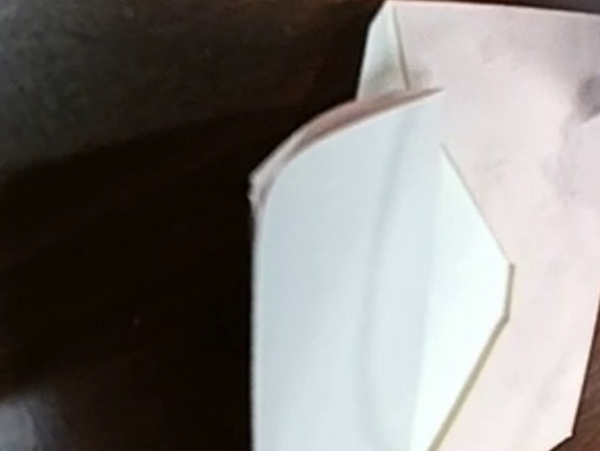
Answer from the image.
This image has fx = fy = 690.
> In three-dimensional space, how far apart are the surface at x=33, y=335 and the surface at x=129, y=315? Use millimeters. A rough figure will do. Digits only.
19
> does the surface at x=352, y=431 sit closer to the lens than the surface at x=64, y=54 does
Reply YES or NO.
NO
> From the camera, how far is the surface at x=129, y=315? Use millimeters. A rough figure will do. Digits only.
122
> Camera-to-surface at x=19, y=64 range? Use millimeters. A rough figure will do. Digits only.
100
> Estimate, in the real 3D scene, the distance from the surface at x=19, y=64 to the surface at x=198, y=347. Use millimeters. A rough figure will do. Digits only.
65
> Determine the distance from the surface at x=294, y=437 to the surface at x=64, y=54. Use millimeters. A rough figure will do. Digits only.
71
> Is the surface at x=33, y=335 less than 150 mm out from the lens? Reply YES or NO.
YES
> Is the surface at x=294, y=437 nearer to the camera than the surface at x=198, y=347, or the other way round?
surface at x=294, y=437
